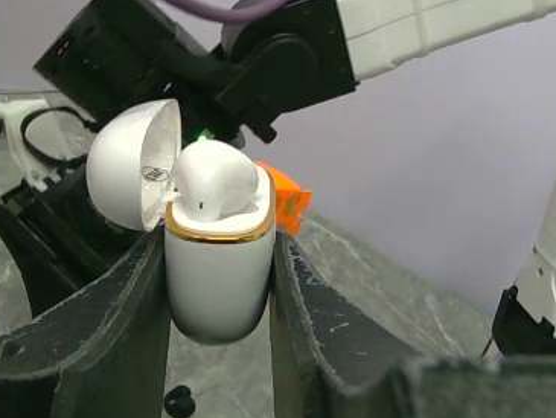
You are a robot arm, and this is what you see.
1. which is nearer, the spot at (26, 69) or the spot at (462, 31)
Options: the spot at (26, 69) | the spot at (462, 31)
the spot at (462, 31)
2. What's the distance from my viewpoint to the spot at (367, 244)?
Options: 1.335 metres | 0.837 metres
0.837 metres
3. Measure how far the spot at (367, 244) and the spot at (399, 330) are from each other.
Options: 0.049 metres | 0.186 metres | 0.076 metres | 0.119 metres
0.186 metres
4. Which is closest to the camera between the spot at (351, 324) and the spot at (210, 177)?
Options: the spot at (210, 177) | the spot at (351, 324)
the spot at (351, 324)
5. which is nearer, the spot at (101, 225) or the spot at (399, 330)
Options: the spot at (101, 225) | the spot at (399, 330)
the spot at (101, 225)
6. Estimate the real-world distance between the spot at (351, 324) and the spot at (462, 31).
Options: 0.583 metres | 0.281 metres
0.281 metres
7. For the log: distance between the spot at (26, 69) and the spot at (101, 225)?
Options: 0.139 metres | 0.622 metres | 0.065 metres | 0.293 metres
0.622 metres
